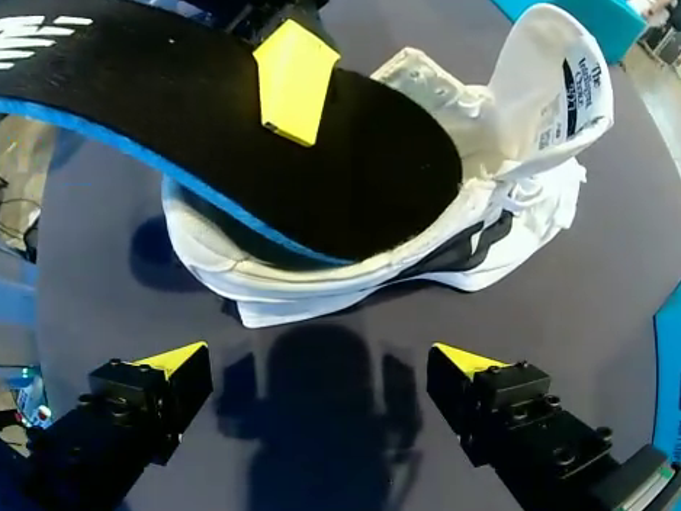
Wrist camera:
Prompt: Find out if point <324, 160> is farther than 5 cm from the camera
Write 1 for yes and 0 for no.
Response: 1

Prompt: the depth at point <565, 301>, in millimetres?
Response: 211 mm

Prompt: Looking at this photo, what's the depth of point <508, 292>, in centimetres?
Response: 21.0 cm

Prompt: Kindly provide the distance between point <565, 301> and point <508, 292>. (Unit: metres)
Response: 0.067 m

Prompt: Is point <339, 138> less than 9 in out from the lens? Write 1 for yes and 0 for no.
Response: 1

